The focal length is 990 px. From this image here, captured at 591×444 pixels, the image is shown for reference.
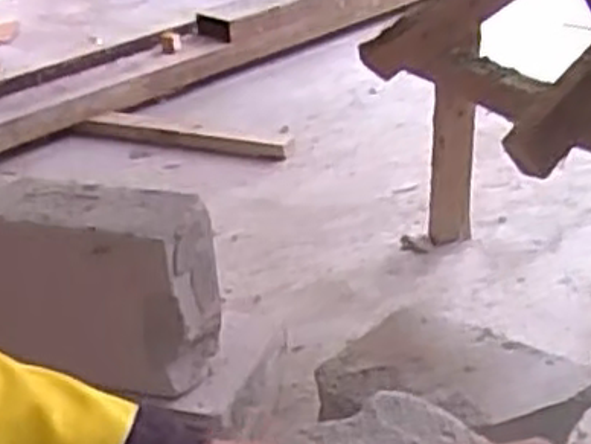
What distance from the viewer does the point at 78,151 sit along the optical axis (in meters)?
2.016

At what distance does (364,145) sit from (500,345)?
891 millimetres

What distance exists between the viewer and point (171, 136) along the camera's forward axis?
78.42 inches

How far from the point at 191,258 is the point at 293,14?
147.4 centimetres

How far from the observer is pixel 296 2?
242.5cm

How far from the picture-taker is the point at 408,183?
1749mm

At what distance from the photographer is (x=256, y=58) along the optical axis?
8.040ft

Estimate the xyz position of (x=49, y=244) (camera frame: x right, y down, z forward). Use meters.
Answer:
(-0.259, 0.024, 1.065)

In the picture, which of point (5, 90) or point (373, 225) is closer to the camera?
point (373, 225)

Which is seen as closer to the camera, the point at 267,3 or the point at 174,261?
the point at 174,261

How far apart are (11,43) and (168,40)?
74.3cm

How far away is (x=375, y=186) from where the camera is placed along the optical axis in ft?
5.814

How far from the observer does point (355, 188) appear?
5.842ft

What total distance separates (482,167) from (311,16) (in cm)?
84.1

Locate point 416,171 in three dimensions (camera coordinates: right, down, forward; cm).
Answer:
(22.0, -9.2, 178.4)

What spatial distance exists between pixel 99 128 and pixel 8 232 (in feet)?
3.345

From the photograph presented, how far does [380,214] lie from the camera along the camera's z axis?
1.650 m

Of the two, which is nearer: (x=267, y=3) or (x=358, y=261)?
(x=358, y=261)

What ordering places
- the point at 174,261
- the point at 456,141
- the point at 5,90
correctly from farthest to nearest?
the point at 5,90 > the point at 456,141 > the point at 174,261

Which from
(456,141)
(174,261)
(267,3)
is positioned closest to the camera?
(174,261)

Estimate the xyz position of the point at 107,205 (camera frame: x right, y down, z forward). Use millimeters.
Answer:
(-200, -18, 1071)

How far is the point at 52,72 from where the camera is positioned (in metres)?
2.191

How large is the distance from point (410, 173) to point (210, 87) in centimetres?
70.9
